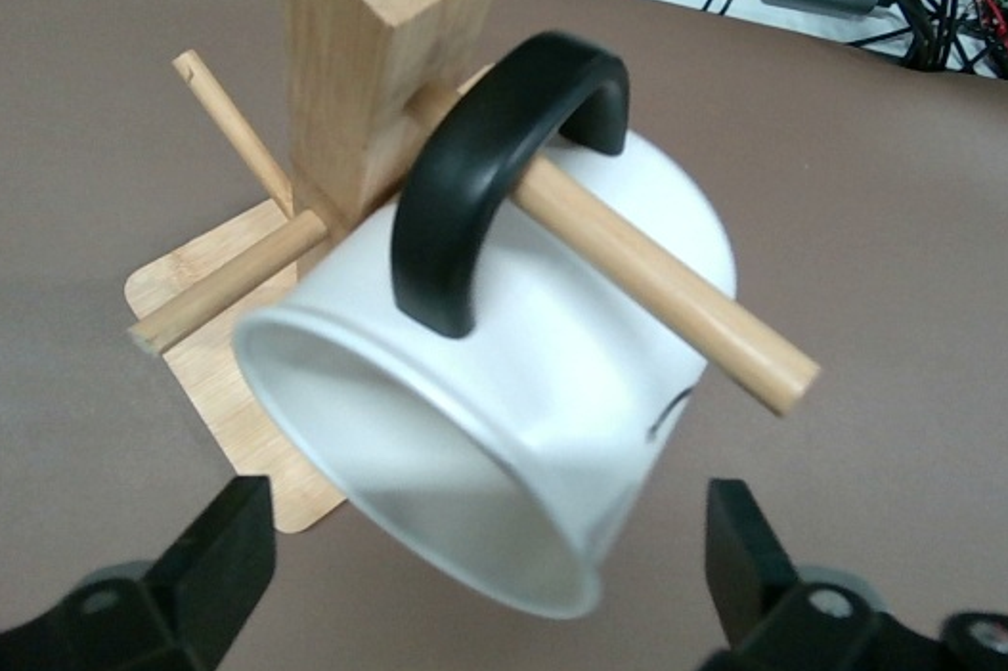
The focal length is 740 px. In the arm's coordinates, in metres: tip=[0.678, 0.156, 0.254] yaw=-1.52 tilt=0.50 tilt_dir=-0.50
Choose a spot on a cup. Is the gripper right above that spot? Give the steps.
Cup: at (511, 404)
Spot straight below the gripper: (453, 514)
Gap right in the picture ≈ -0.003 m
Gap up in the picture ≈ 0.021 m
Picture right, in the arm's axes = (cos(yaw), sin(yaw)) = (cos(-1.52), sin(-1.52)) = (0.051, -0.999)
Picture up, in the arm's axes = (-sin(yaw), cos(yaw)) = (0.999, 0.051)
Move = gap right × picture right + gap up × picture up = -0.003 × (0.051, -0.999) + 0.021 × (0.999, 0.051) = (0.021, 0.004) m
Target = tip + move = (0.678, 0.156) + (0.021, 0.004) = (0.699, 0.160) m
Length of the move = √(0.021² + 0.004²) = 0.021 m
Lined up (within 0.02 m)? 0.021 ≥ 0.02, so no
